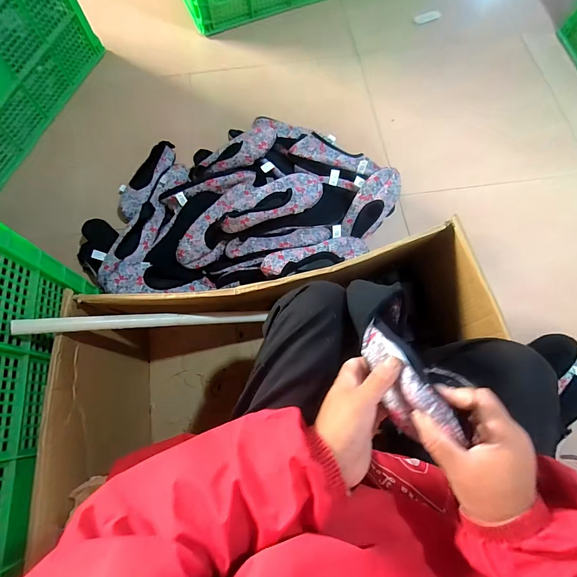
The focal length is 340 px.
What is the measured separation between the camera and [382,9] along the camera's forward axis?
4.223 ft

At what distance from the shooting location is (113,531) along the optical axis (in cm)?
27.1

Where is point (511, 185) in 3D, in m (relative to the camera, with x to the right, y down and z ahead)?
(0.632, -0.293, 0.957)

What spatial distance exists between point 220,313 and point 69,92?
3.461 feet

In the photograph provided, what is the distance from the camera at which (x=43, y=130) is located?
1114 millimetres

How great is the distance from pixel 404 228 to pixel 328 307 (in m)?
0.607

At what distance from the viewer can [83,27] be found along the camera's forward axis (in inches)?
45.13

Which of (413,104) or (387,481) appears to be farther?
(413,104)

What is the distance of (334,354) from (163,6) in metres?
1.499

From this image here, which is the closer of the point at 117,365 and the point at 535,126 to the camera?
the point at 117,365

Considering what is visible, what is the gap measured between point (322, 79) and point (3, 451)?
134.5cm

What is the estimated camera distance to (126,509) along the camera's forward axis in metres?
0.285

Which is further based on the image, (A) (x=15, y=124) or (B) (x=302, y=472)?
(A) (x=15, y=124)

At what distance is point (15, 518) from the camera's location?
1.631 ft

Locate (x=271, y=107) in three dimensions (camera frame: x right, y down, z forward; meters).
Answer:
(-0.061, -0.660, 1.228)

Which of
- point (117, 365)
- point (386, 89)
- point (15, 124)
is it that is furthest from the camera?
point (386, 89)

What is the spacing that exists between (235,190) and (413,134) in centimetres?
62.0

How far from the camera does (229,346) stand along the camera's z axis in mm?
852

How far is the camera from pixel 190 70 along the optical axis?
1223 mm

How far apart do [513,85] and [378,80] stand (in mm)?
421

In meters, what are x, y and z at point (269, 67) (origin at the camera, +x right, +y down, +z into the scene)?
(-0.070, -0.814, 1.247)

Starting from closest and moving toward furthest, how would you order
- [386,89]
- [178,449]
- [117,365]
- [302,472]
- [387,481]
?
[302,472] < [178,449] < [387,481] < [117,365] < [386,89]

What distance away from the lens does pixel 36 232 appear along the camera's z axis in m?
1.115
